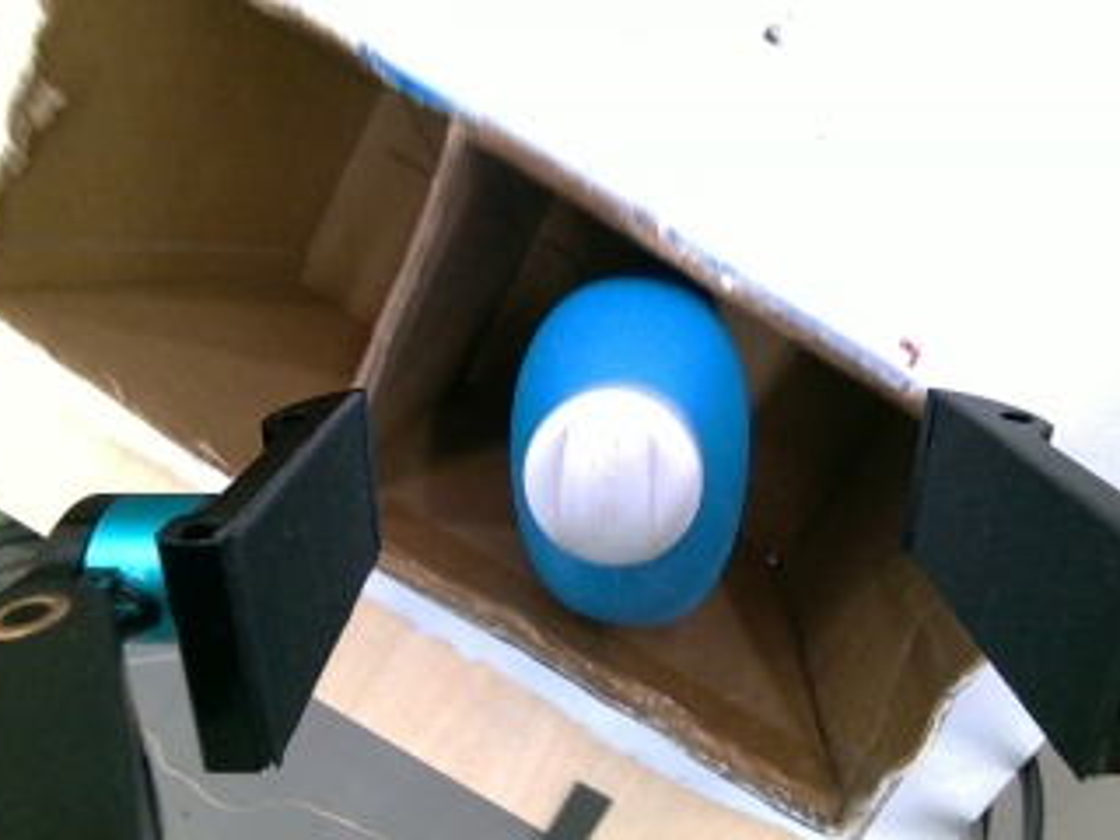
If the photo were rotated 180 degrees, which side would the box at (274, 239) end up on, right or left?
right

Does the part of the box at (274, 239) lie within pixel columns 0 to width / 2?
yes

